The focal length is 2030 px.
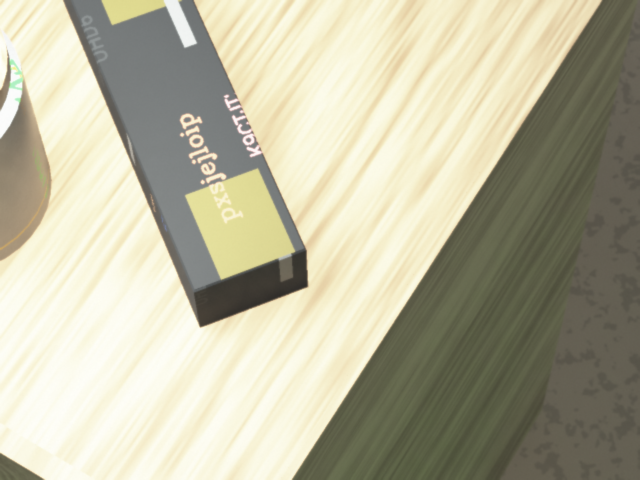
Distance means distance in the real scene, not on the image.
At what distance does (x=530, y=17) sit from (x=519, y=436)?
62.9 cm

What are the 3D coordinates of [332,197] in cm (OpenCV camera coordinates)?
(0.6, -1.9, 91.3)

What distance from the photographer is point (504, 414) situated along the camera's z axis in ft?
4.54

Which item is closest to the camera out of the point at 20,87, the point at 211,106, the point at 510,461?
the point at 20,87

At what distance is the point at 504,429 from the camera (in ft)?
4.67

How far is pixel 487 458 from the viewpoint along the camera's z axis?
4.651 ft

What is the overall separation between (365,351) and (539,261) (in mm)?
324

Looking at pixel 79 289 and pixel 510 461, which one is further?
pixel 510 461

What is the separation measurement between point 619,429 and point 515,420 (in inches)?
5.70

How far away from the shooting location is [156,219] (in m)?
0.90

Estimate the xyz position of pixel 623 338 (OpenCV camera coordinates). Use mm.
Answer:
(239, 77, 1600)

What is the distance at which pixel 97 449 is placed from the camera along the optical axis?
86.2cm

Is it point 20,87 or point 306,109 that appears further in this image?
point 306,109

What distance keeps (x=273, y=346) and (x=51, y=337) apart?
0.318 feet

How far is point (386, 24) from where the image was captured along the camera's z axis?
95.2 cm

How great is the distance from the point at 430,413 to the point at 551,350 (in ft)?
1.18

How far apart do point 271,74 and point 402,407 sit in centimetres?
18.6

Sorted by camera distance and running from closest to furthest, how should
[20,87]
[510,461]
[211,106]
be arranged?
[20,87]
[211,106]
[510,461]

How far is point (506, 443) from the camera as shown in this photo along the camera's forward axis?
1.47m

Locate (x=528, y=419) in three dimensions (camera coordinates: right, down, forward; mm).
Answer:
(156, 135, 1525)

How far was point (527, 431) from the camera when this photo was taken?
61.34 inches

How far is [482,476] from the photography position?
144.3 centimetres
